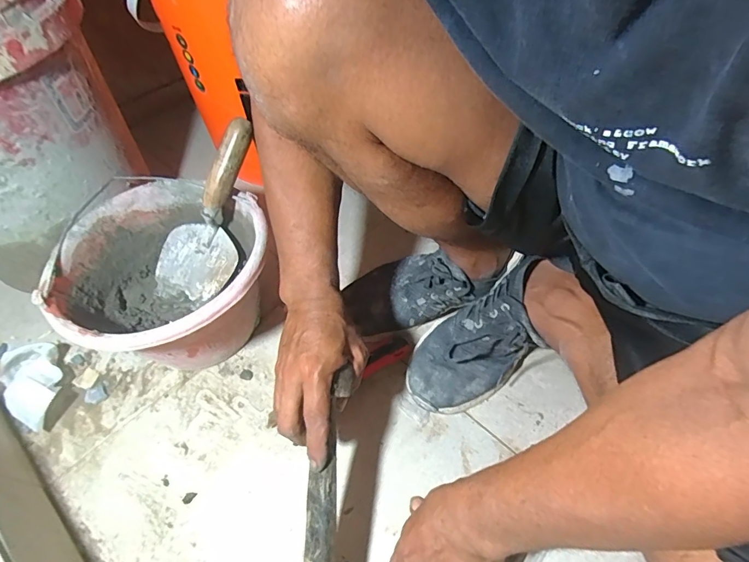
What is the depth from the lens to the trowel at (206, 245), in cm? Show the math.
Edge pixels: (251, 124), (156, 295)
Real size across the line of sight ~ 25.0 cm
Size in the image = sqrt((251 - 156)**2 + (295 - 124)**2) = 196 px
Focal length ~ 430 px
Depth = focal length * real size / size in the image = 430 * 25.0 / 196 = 54.8 cm
